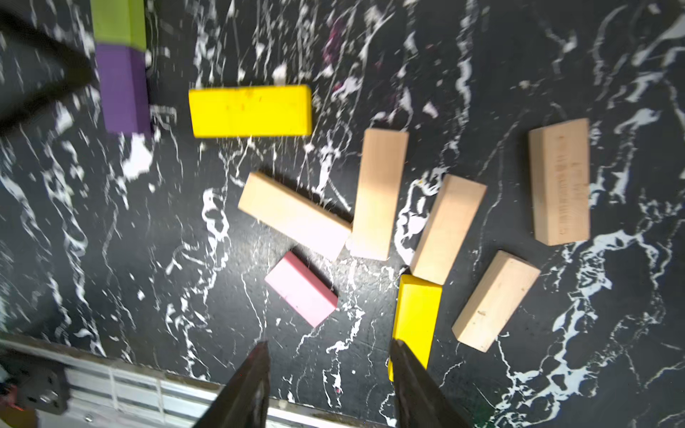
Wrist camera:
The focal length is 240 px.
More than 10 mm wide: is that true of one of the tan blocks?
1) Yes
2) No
1)
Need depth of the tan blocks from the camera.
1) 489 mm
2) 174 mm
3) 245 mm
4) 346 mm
2)
